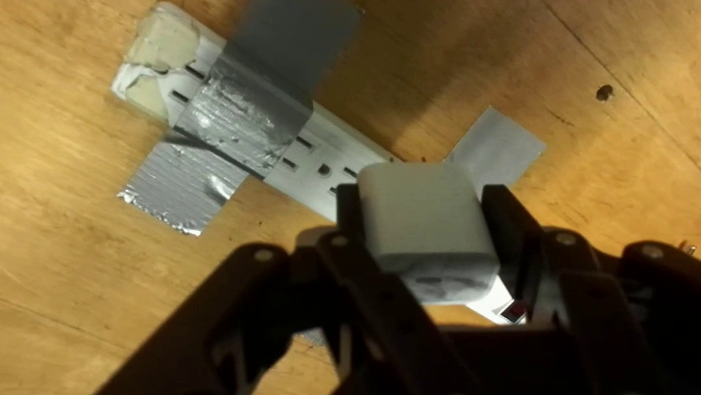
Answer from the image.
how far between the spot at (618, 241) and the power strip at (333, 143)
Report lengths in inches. 8.5 inches
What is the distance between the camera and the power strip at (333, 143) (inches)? Roughly 9.0 inches from the viewpoint.
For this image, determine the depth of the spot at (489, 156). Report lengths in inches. About 10.9 inches.
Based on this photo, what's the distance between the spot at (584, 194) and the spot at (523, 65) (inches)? Approximately 3.8 inches.
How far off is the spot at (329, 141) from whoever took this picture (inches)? Depth: 9.0 inches.
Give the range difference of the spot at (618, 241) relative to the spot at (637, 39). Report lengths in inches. I'd say 2.4 inches.
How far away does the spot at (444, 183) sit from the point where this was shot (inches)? Depth: 6.4 inches.
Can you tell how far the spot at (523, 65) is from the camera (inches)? That's 10.1 inches.
